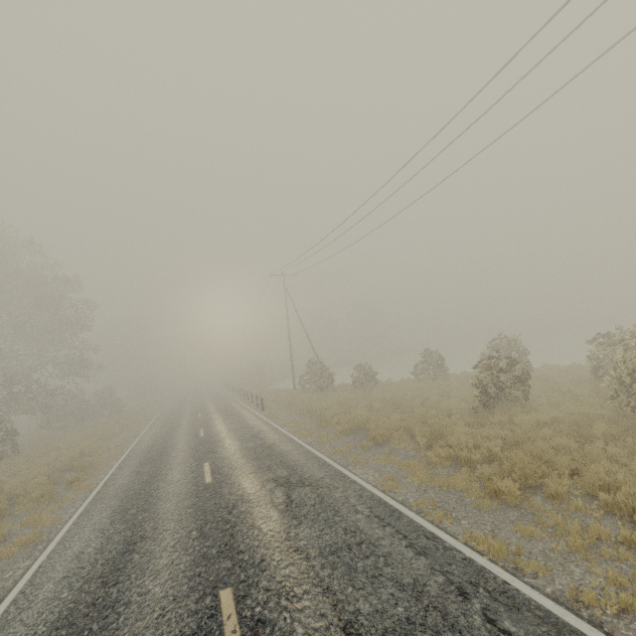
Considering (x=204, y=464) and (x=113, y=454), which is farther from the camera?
(x=113, y=454)

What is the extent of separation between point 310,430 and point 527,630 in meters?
12.0

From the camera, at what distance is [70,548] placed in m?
7.26

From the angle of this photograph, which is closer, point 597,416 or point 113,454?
point 597,416

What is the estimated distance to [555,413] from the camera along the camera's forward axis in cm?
1056

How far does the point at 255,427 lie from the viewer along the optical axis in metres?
16.8

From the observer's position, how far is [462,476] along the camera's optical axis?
7.88 m

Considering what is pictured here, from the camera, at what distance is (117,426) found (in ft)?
84.4

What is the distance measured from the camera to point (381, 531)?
5926 mm

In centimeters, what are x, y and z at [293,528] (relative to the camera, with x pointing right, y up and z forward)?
(-49, -423, 641)

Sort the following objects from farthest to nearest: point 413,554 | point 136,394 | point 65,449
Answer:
point 136,394
point 65,449
point 413,554

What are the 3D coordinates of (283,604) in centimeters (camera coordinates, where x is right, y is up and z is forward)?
(-48, -403, 446)

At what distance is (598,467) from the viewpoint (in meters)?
6.89

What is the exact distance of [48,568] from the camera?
6.57 m

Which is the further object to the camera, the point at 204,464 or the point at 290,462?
the point at 204,464

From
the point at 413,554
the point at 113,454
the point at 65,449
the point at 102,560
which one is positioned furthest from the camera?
the point at 65,449

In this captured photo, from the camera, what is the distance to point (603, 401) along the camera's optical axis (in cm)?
1188

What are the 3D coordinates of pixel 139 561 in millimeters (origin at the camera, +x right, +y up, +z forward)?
(-3429, -4690, 6113)

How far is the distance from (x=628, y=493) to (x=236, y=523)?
765cm

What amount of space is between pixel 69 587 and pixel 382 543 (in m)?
5.71

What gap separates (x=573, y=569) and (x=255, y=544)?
16.8 feet

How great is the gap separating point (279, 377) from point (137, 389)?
2671 cm
